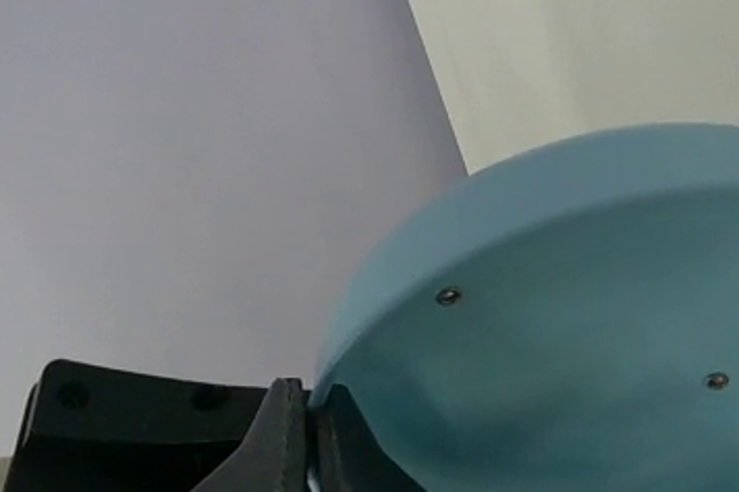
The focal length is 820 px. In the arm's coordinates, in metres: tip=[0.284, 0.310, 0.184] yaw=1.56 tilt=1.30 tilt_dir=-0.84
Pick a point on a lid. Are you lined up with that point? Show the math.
Lid: pixel (669, 341)
Where the gripper would land, going straight down: (423, 350)
Gap right in the picture ~ 0.016 m
Gap up in the picture ~ -0.003 m
Picture right, in the arm's axes = (cos(yaw), sin(yaw)) = (cos(1.56), sin(1.56)) = (0.011, 1.000)
Picture up, in the arm's axes = (-sin(yaw), cos(yaw)) = (-1.000, 0.011)
Move = gap right * picture right + gap up * picture up = 0.016 * (0.011, 1.000) + (-0.003) * (-1.000, 0.011) = (0.003, 0.016) m
Goal = tip + move = (0.284, 0.310) + (0.003, 0.016) = (0.287, 0.326) m
Distance to move = sqrt(0.003**2 + 0.016**2) = 0.016 m
Lined up (within 0.02 m)? 0.016 < 0.02, so yes
